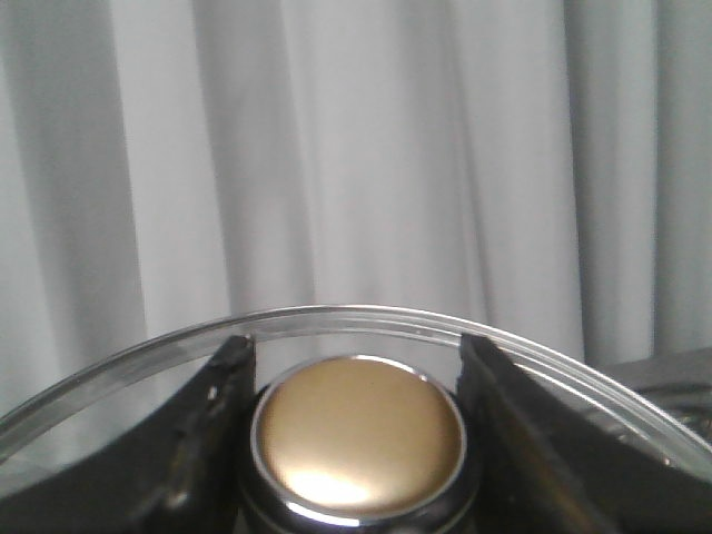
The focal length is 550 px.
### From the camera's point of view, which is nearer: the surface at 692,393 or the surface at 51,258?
The surface at 692,393 is closest.

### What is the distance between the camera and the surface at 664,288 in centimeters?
Maybe 69.4 centimeters.

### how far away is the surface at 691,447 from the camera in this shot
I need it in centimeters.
It's roughly 17.1 centimeters from the lens.

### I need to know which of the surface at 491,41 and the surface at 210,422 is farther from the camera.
The surface at 491,41, it's more distant.

